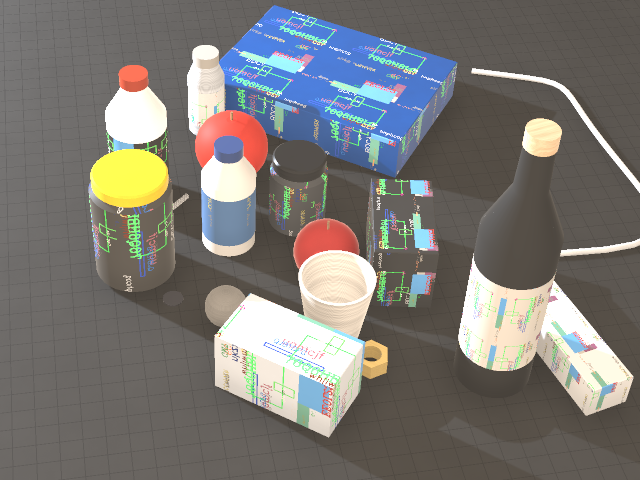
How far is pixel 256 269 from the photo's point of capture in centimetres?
131.8

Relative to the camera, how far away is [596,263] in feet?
4.433

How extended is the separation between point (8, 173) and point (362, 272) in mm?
449

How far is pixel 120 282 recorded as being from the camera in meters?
1.269

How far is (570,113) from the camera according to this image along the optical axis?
1.548 metres

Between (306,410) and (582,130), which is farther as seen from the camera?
(582,130)

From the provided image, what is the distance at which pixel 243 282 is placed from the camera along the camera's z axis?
1.303m

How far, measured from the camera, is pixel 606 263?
53.23 inches

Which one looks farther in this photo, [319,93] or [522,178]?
[319,93]

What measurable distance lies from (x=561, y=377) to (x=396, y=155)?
34.1 centimetres

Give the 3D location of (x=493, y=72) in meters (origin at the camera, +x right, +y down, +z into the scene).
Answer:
(0.223, -0.215, 1.594)

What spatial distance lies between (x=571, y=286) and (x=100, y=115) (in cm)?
59.7

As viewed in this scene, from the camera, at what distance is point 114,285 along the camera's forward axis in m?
1.276

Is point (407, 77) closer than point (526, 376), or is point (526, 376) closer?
point (526, 376)

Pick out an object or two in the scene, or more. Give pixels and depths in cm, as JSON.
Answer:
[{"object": "nut", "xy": [377, 354], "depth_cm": 122.9}, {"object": "jar", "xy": [132, 220], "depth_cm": 120.9}]

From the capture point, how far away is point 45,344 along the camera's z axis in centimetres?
122.7

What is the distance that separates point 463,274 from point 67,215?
438mm

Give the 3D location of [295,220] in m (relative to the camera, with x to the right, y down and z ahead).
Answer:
(-0.026, -0.021, 1.334)
